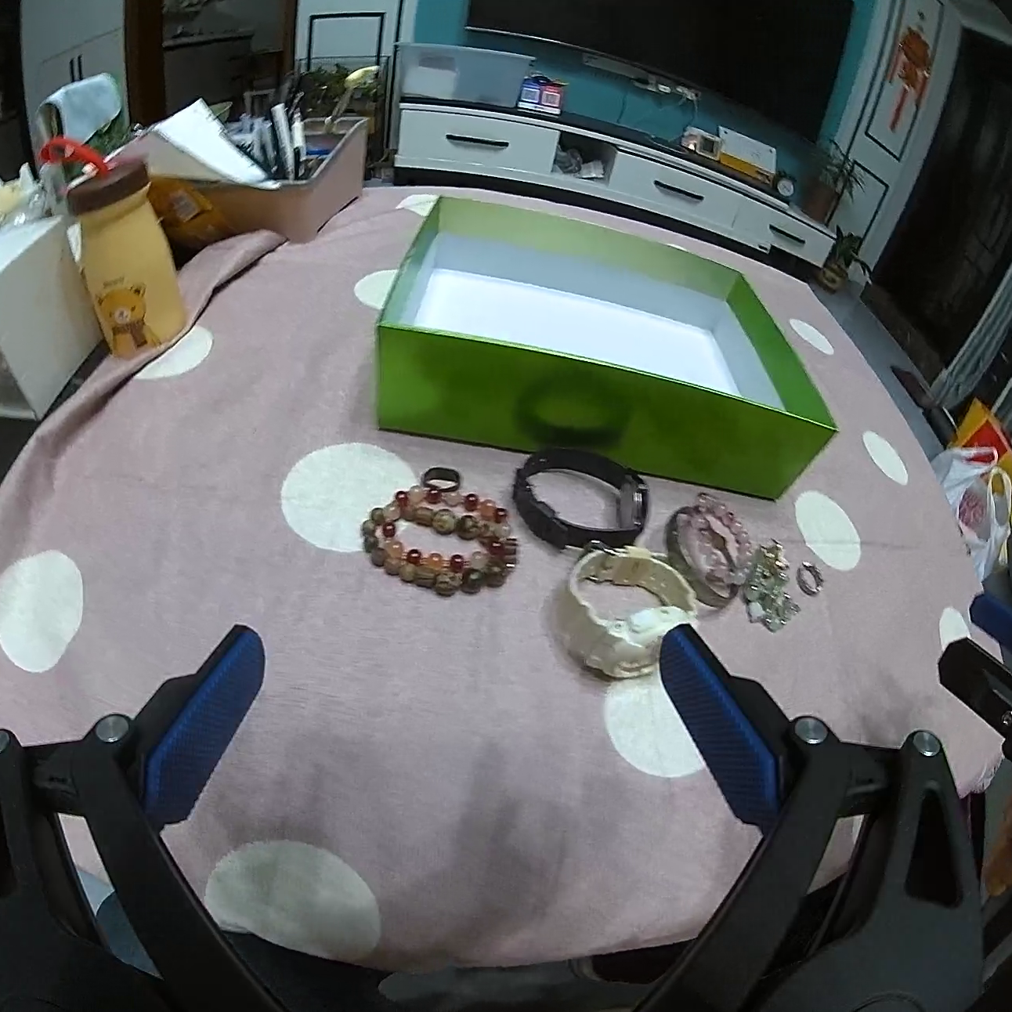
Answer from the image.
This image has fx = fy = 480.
In a mirror-image copy of this picture, where would the white watch located at (623, 649) be relative to the yellow bear bottle located at (127, 260): right or left?
Answer:
left
Turn the image upside down: which of the black watch located at (540, 518) or the yellow bear bottle located at (127, 260) would now appear lower?
Answer:
the yellow bear bottle
A tray lid slides in from the camera's right side. Which is hidden last: the white watch located at (623, 649) or the yellow bear bottle located at (127, 260)?
Answer:
the yellow bear bottle
